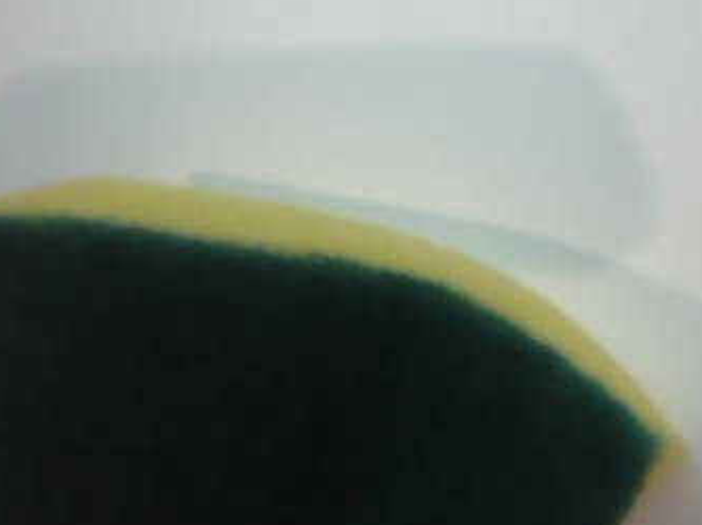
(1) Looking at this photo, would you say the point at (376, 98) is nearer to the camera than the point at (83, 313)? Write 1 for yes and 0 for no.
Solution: 0
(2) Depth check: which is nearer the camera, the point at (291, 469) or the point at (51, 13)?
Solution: point at (291, 469)
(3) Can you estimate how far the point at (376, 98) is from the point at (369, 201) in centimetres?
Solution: 1.2
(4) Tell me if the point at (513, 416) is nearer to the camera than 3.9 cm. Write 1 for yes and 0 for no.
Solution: 0
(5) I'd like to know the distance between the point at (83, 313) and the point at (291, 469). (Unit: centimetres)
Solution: 2.3
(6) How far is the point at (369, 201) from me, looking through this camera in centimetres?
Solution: 11.1
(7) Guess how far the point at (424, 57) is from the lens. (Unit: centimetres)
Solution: 10.8
